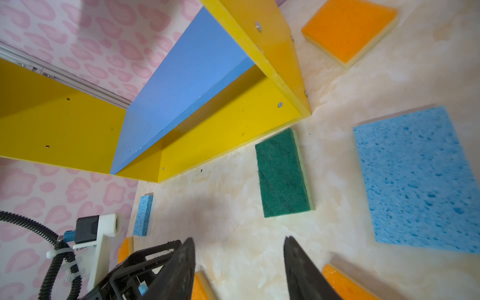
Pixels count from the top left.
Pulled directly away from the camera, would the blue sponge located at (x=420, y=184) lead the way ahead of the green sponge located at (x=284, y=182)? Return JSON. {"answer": "no"}
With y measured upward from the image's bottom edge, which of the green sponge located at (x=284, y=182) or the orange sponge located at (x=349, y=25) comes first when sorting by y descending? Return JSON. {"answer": "the orange sponge"}
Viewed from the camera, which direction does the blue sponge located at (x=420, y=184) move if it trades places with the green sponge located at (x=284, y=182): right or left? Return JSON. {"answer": "left"}
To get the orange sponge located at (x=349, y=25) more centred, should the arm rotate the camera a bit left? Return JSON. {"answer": "no"}
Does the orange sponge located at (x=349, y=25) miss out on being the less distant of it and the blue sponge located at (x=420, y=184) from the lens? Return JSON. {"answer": "yes"}
